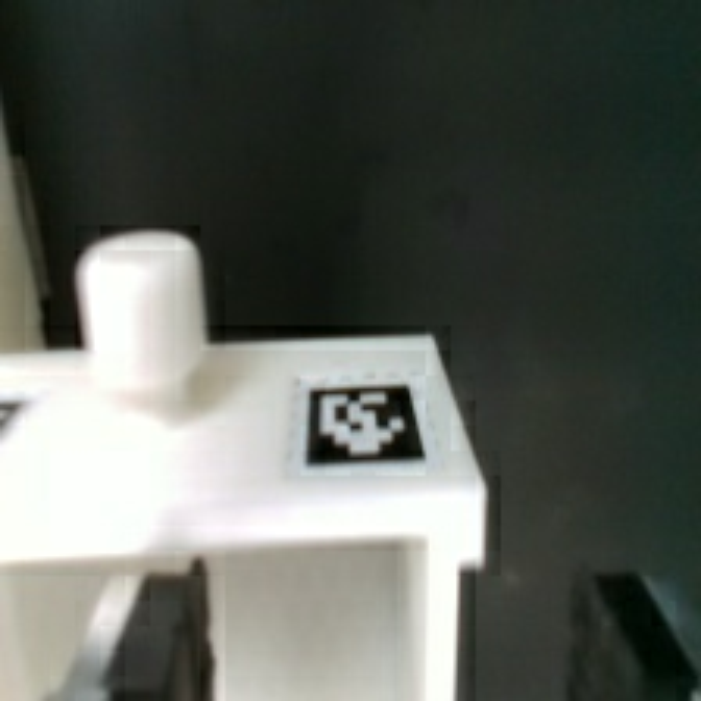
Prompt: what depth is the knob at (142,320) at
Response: About 9.2 centimetres from the camera.

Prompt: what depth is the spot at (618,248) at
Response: About 17.0 centimetres from the camera.

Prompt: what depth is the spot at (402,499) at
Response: About 8.7 centimetres from the camera.

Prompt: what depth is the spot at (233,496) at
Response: About 8.6 centimetres from the camera.

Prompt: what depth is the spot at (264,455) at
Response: About 9.4 centimetres from the camera.

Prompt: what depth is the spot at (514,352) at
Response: About 17.5 centimetres from the camera.

